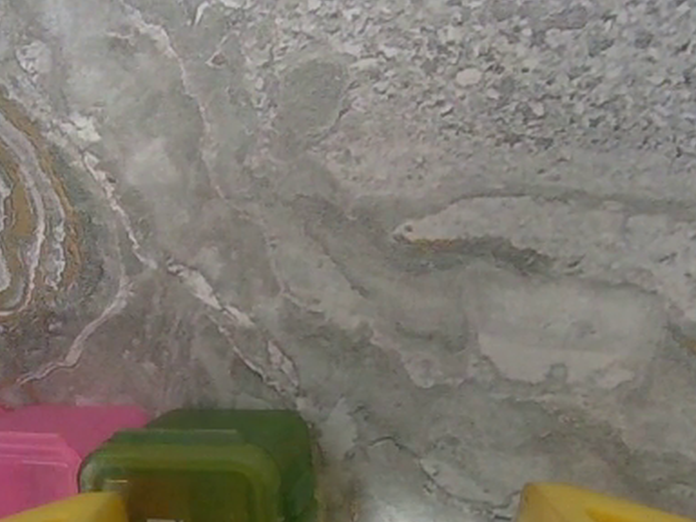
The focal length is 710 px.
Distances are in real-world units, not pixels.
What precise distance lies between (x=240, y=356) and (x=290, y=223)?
23mm

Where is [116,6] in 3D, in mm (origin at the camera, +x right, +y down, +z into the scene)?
(-38, -42, 113)

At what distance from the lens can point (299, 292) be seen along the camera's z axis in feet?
0.364

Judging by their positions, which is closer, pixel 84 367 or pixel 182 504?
pixel 182 504

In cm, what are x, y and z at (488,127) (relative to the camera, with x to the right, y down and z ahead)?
(2.0, -1.9, 10.1)

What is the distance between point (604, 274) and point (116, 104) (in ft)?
0.264

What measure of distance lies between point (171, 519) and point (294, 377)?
0.098ft

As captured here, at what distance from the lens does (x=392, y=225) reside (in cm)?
10.6

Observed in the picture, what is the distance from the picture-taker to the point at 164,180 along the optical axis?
0.115 meters

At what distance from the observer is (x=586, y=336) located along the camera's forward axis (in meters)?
0.101

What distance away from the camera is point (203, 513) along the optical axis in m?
0.091

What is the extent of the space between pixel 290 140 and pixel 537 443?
5.8 cm

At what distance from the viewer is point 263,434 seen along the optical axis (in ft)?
0.328

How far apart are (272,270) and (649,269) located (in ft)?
0.179

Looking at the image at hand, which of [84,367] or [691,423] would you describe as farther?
[84,367]

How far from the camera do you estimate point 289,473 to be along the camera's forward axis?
0.098 m

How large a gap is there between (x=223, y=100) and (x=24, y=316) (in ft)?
0.178

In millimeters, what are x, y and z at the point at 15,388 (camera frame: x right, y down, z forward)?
(-61, 23, 127)

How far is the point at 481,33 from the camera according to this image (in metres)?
0.100

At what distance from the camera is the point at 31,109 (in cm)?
12.0
